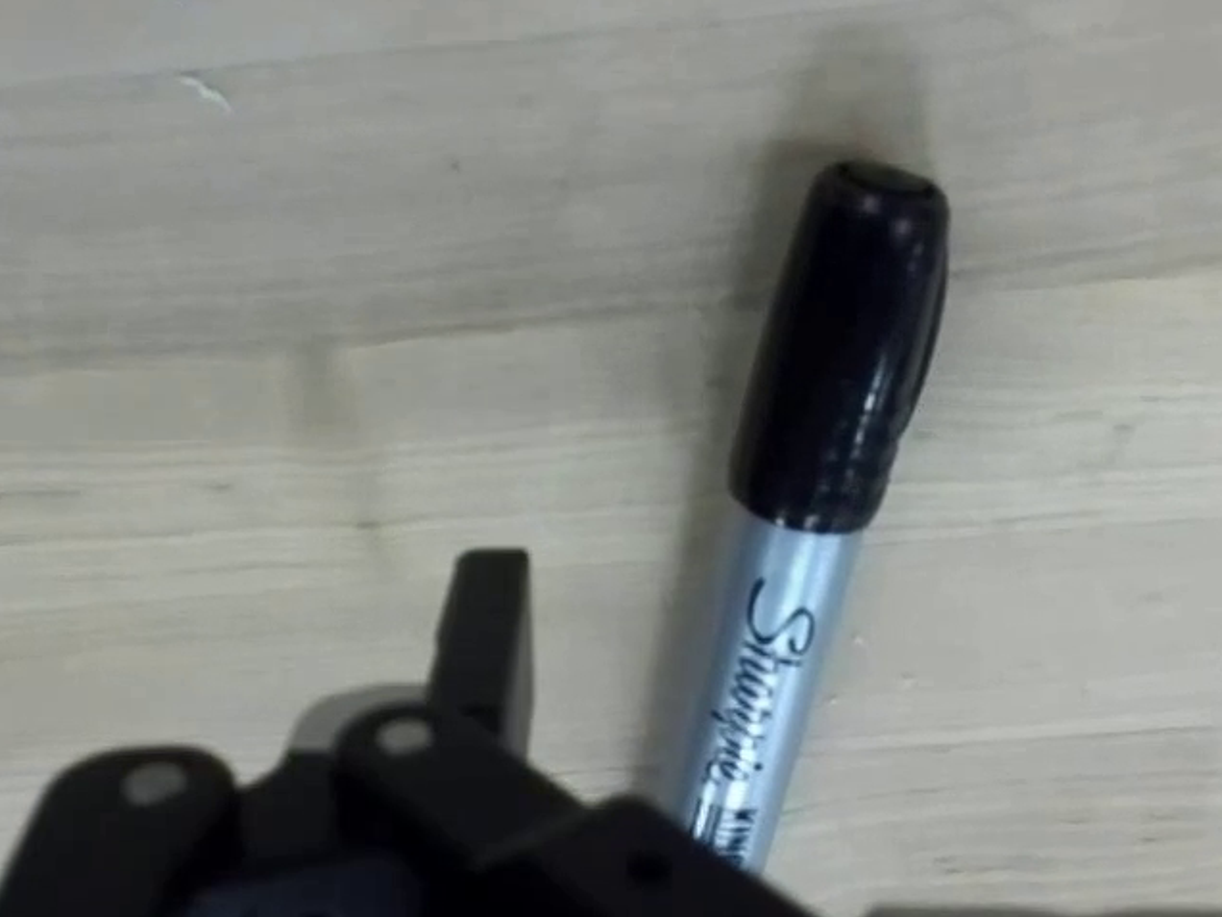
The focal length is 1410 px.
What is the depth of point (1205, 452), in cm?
22.1
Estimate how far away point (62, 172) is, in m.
0.200
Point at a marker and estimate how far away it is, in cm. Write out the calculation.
Position in the image: (850, 327)
Opposite edges: (731, 489), (862, 532)
Apparent size = √((862 − 731)² + (532 − 489)²) = 138 px
True size ≈ 2.0 cm
Depth = focal length × true size ÷ apparent size = 1410 × 2.0 ÷ 138 = 20.4 cm
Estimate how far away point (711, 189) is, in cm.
20.1
